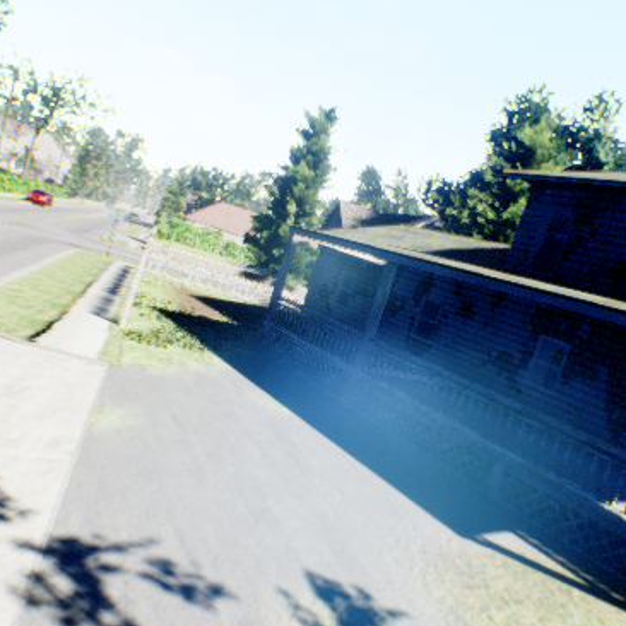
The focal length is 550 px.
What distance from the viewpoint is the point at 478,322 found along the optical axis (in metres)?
18.0

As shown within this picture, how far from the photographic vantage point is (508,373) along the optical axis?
16.8 meters

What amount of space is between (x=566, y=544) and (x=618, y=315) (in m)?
4.32

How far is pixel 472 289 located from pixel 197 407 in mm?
11003

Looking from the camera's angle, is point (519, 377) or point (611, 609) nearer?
point (611, 609)

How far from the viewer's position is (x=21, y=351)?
1124cm

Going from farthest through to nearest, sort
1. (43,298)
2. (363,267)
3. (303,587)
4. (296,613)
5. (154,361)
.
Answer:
1. (363,267)
2. (43,298)
3. (154,361)
4. (303,587)
5. (296,613)

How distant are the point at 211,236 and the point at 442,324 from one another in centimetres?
5954

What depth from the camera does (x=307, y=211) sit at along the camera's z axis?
47694mm

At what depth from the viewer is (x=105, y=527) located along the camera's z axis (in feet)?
20.6

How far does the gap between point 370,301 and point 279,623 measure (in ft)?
57.4

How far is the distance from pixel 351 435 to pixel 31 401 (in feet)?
21.5

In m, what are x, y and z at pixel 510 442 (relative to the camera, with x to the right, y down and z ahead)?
(4.62, 3.00, 12.38)

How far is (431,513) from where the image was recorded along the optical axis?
30.7 ft

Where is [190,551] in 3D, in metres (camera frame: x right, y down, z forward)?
(-1.37, 2.72, 6.28)

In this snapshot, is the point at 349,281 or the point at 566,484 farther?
the point at 349,281

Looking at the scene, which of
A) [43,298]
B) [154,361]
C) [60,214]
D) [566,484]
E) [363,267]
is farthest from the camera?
[60,214]

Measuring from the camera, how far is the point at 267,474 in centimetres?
898

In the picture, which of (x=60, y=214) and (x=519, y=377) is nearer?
(x=519, y=377)

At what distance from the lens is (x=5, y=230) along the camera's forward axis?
3034cm

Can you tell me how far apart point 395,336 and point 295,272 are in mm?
29214

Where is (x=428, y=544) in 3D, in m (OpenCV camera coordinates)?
(1.78, 3.52, 8.15)

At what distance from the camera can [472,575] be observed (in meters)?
7.60
